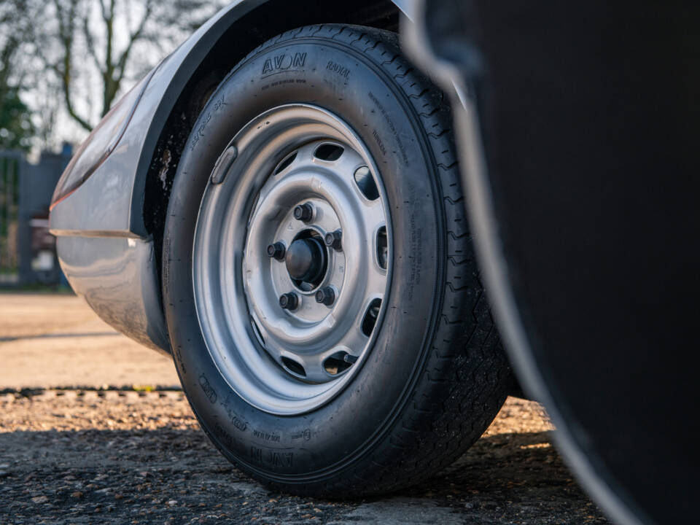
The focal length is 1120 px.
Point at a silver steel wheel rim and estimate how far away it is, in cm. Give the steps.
Location: (260, 279)
Edges: (282, 413), (300, 104)
Size in the image = √((300 - 282)² + (413 - 104)²) = 310 px
True size ≈ 43.7 cm
Distance = focal length × true size / size in the image = 1120 × 43.7 / 310 = 157.9 cm
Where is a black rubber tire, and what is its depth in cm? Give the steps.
Location: (425, 294)
Edges: (330, 25), (374, 491)
Size in the image = √((374 - 330)² + (491 - 25)²) = 468 px
True size ≈ 56.9 cm
Distance = focal length × true size / size in the image = 1120 × 56.9 / 468 = 136.2 cm
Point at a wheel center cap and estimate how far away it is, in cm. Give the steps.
Location: (305, 260)
Edges: (305, 281), (306, 238)
Size in the image = √((306 - 305)² + (281 - 238)²) = 43 px
True size ≈ 6.0 cm
Distance = focal length × true size / size in the image = 1120 × 6.0 / 43 = 156.3 cm
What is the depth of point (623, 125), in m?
0.877
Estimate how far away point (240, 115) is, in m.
1.578
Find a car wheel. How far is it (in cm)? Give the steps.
Location: (330, 273)
Edges: (301, 28), (356, 495)
Size in the image = √((356 - 301)² + (495 - 28)²) = 470 px
True size ≈ 62.2 cm
Distance = focal length × true size / size in the image = 1120 × 62.2 / 470 = 148.2 cm
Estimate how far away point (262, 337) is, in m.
1.622
